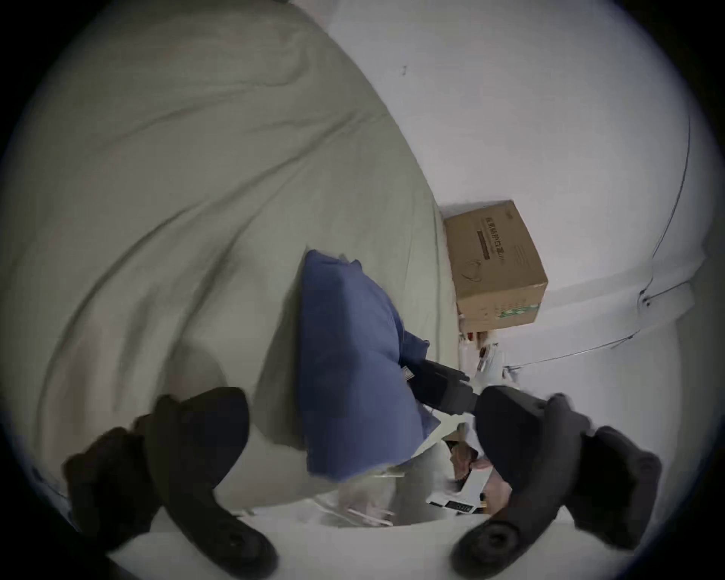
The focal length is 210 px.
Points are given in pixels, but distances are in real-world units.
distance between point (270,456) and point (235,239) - 0.147 m
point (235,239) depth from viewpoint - 0.121 m
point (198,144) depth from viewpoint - 0.096 m
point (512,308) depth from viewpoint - 1.001 m
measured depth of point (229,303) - 0.112 m
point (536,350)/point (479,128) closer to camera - point (479,128)
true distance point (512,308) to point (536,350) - 2.250 m
